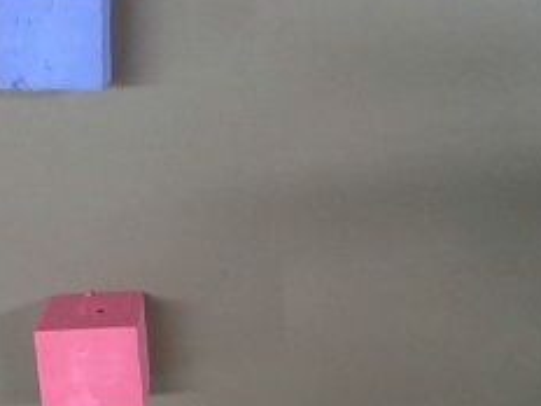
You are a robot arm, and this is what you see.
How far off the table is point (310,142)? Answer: 0.0 cm.
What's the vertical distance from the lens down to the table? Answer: 54.9 cm.
